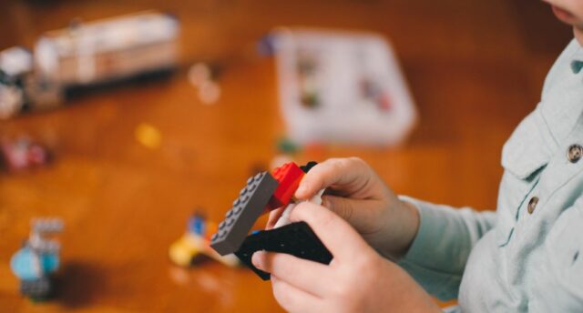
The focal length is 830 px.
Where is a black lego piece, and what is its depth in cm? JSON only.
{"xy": [284, 244], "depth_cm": 40.2}
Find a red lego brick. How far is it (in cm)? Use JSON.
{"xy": [285, 185], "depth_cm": 40.9}
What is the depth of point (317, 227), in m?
0.391
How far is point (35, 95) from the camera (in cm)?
75.7
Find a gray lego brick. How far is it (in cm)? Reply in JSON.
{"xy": [243, 213], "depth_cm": 39.3}
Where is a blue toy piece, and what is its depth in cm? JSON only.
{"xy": [37, 260], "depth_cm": 58.4}
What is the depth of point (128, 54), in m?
0.801
